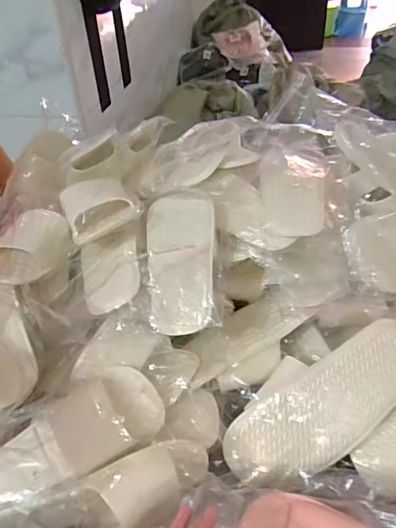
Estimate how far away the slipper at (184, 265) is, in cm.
58.9
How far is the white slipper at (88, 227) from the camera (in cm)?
63.4
